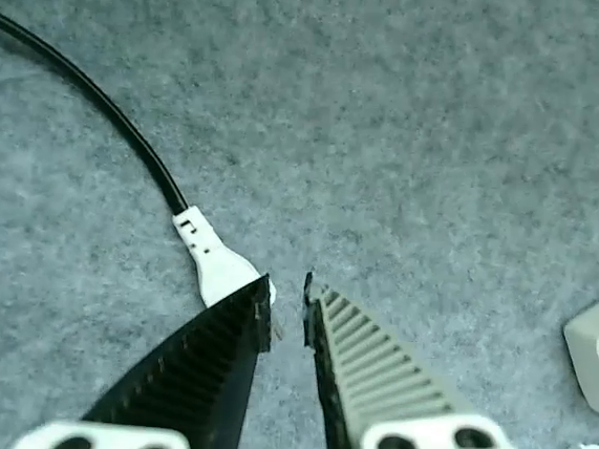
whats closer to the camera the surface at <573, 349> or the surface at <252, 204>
The surface at <252, 204>

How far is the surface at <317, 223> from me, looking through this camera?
Approx. 18.2 centimeters

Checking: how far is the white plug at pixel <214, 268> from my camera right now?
Approx. 16.6 centimeters

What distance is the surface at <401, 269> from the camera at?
Approx. 19.6 centimeters

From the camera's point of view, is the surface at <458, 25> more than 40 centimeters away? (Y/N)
N

